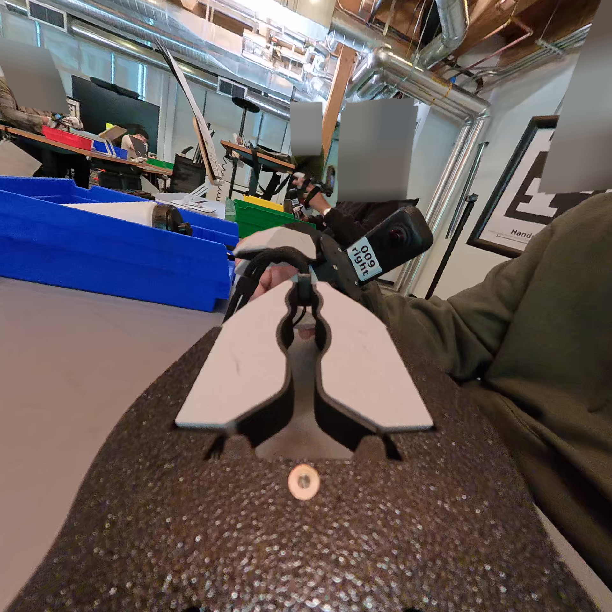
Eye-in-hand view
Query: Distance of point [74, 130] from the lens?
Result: 286.4cm.
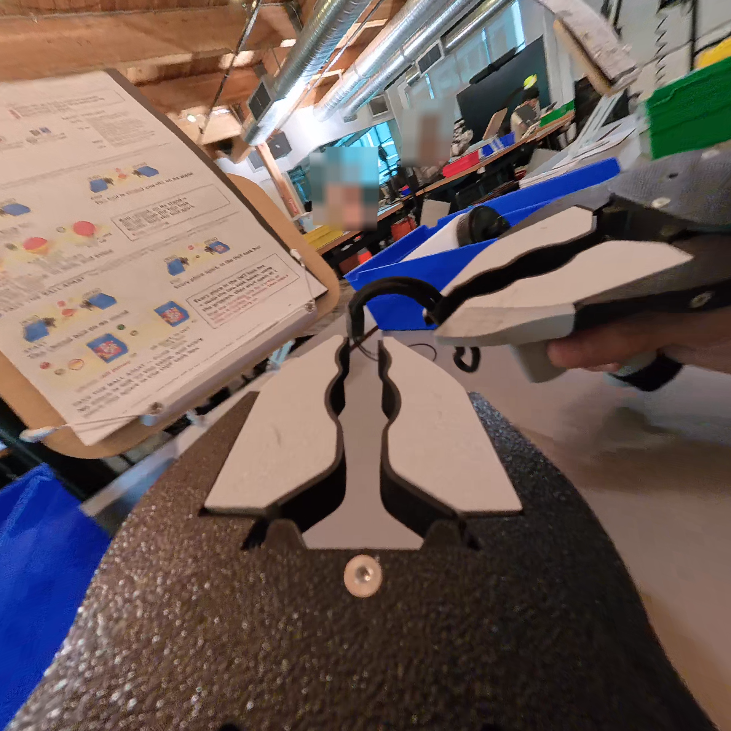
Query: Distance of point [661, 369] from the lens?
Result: 17.0cm.
